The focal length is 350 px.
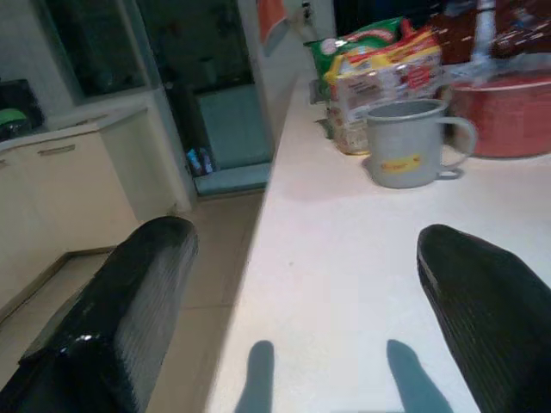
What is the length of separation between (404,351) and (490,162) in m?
0.287

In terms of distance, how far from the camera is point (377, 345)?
203 millimetres

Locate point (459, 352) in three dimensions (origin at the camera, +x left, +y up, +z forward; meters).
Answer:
(-0.040, -0.033, 0.078)

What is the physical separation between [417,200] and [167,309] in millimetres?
315

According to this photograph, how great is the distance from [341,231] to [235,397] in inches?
6.91

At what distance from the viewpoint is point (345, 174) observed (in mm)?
447

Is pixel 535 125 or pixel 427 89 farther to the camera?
pixel 427 89

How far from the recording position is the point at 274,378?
197mm

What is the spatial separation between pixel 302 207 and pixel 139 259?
31.8 centimetres

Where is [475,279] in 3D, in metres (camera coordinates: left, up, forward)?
(-0.042, -0.016, 0.073)

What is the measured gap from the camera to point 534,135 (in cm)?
36.5

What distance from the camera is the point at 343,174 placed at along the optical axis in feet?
1.472

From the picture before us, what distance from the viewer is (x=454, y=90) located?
40.5 centimetres

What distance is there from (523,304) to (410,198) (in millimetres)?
306

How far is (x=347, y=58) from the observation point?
0.474 meters

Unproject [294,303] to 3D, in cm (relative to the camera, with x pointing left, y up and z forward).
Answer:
(-1.2, -7.1, 25.0)

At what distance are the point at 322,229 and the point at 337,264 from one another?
61 millimetres

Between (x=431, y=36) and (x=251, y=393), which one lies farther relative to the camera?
(x=431, y=36)

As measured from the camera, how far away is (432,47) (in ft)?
1.456

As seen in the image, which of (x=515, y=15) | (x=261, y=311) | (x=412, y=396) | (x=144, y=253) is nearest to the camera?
(x=144, y=253)

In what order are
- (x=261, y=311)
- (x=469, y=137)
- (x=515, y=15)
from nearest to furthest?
(x=261, y=311) → (x=469, y=137) → (x=515, y=15)

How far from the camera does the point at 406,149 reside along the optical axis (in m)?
0.351
